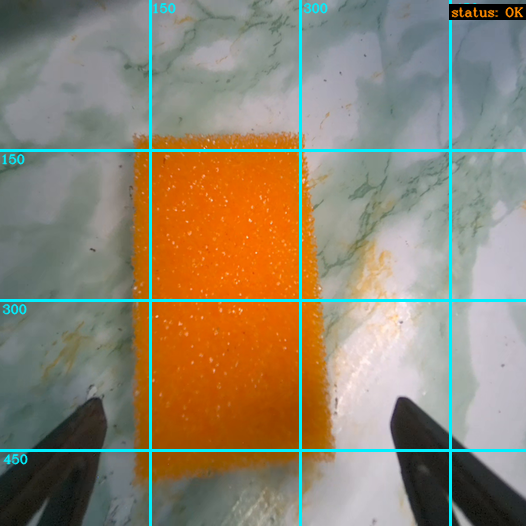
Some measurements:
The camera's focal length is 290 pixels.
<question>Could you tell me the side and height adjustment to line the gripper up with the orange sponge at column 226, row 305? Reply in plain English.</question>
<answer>Shift it 0.2 in to the left and 0.8 in up.</answer>
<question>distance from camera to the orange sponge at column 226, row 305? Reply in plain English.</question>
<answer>4.3 in, roughly.</answer>
